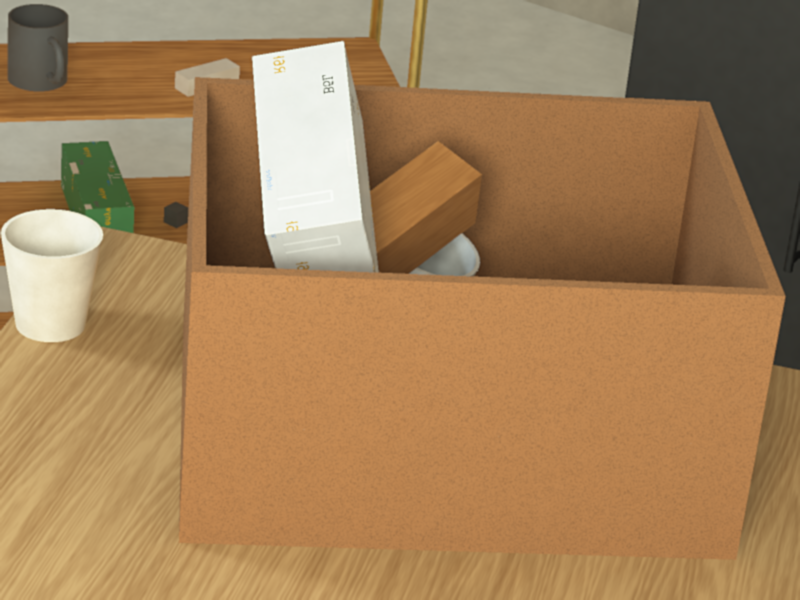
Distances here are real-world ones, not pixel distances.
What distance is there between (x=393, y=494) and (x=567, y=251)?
1.088 ft

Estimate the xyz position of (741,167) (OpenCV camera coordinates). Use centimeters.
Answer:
(39.8, -15.4, 290.9)

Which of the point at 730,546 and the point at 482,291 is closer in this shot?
the point at 482,291

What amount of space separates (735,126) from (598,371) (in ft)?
4.053

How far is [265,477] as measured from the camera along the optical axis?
1735mm

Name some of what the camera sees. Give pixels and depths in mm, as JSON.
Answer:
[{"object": "box", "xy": [313, 161], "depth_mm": 1732}]

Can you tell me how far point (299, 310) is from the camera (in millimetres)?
1669

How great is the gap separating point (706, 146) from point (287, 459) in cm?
42.5

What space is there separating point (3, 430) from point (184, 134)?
235.3cm

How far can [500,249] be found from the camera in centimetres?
199.0

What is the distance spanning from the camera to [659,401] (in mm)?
1724

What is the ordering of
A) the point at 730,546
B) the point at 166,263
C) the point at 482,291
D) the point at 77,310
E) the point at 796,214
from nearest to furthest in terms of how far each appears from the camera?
the point at 482,291, the point at 730,546, the point at 77,310, the point at 166,263, the point at 796,214

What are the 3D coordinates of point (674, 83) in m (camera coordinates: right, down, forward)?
(0.320, -0.253, 2.913)

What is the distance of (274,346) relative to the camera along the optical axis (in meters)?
1.682

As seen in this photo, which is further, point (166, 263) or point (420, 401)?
point (166, 263)

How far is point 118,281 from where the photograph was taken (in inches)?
81.37

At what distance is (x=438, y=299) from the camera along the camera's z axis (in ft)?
5.484

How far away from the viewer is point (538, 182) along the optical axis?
196.2 centimetres
